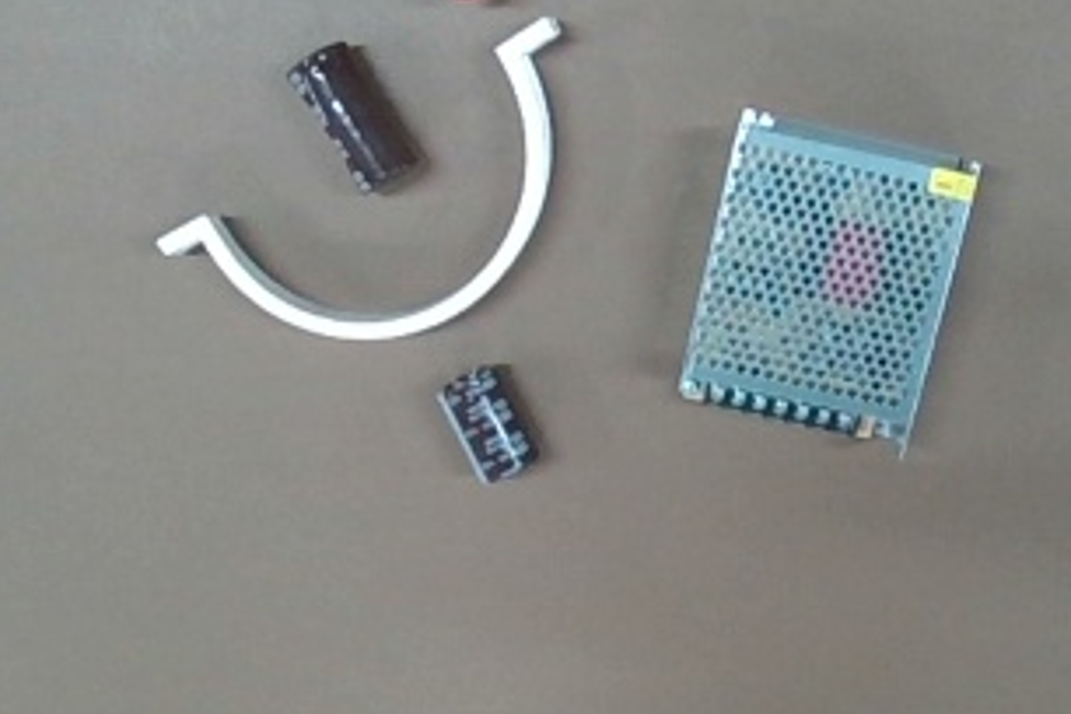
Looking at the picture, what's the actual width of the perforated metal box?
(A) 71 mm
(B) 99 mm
(B)
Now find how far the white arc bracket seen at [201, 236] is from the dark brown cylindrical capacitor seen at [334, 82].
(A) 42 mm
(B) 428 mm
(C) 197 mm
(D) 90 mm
(D)
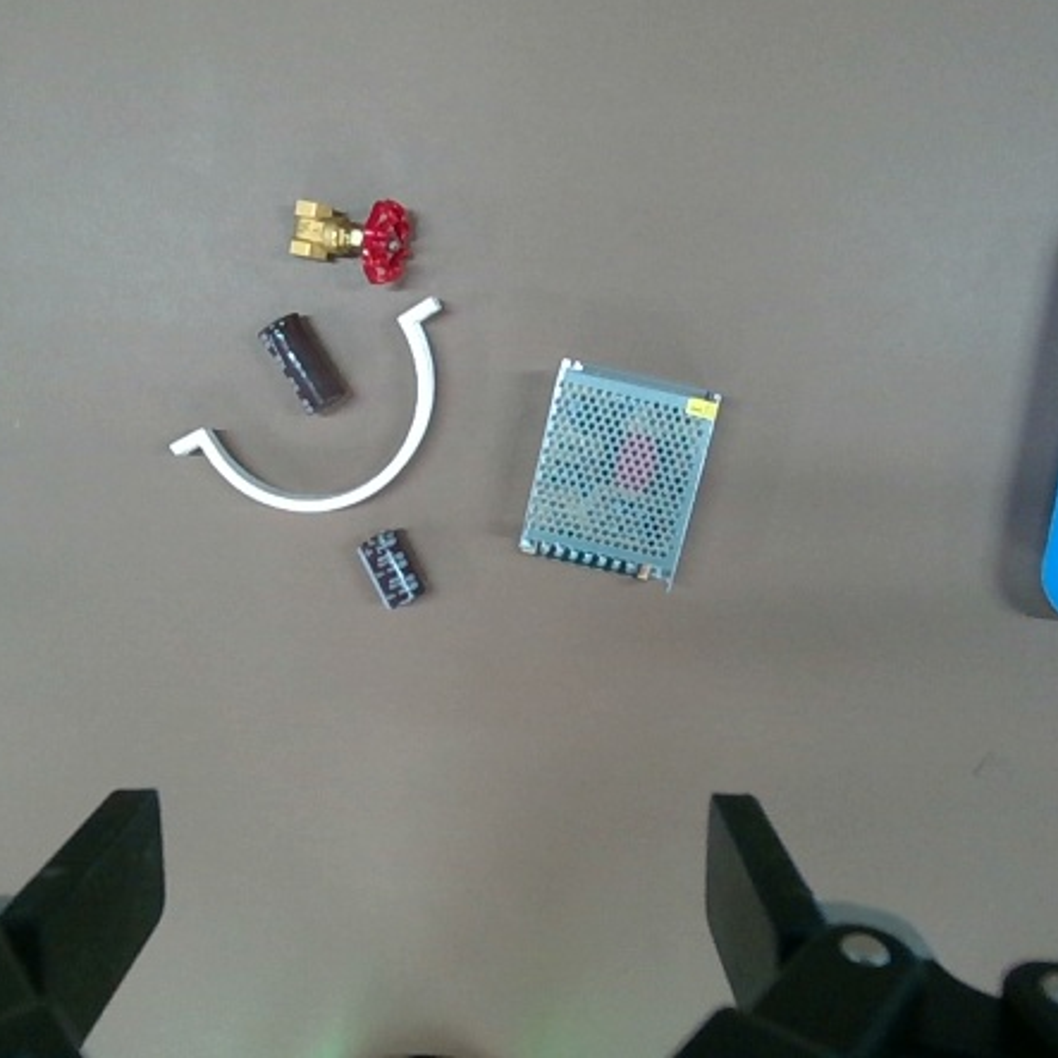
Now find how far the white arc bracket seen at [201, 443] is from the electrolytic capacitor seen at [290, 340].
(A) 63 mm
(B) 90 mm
(B)
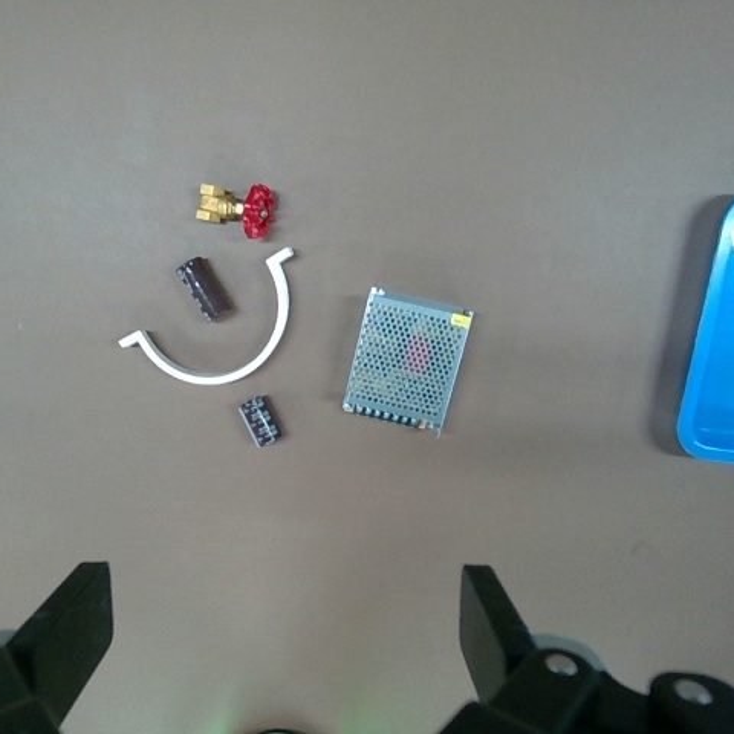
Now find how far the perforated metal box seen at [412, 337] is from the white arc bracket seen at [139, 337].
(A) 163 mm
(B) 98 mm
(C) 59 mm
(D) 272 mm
(D)
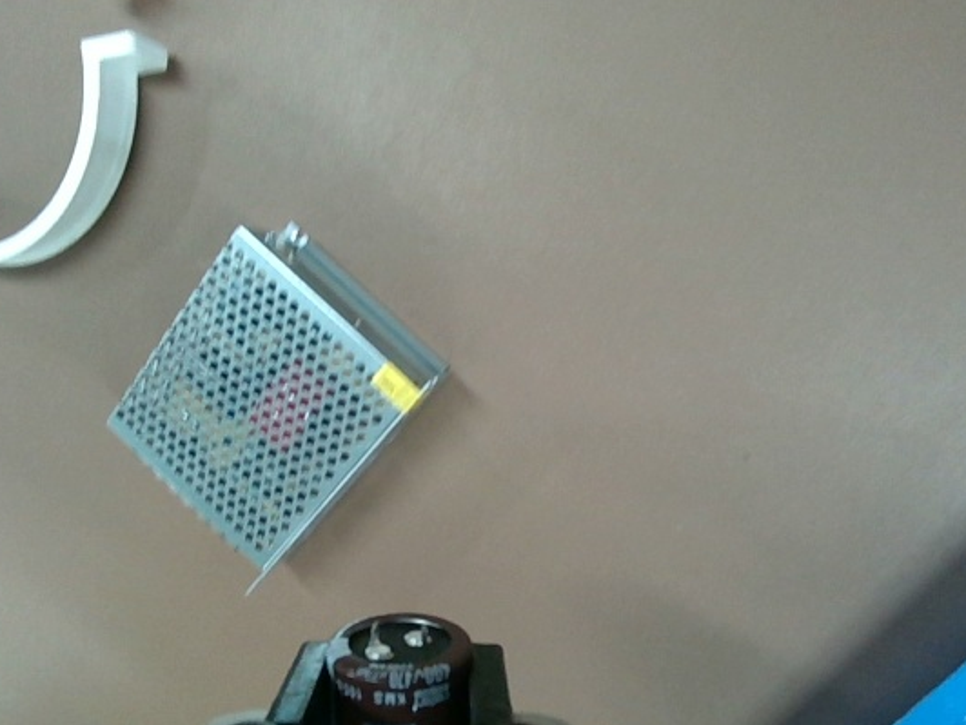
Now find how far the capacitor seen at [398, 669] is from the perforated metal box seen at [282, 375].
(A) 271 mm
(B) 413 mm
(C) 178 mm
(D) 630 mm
(C)
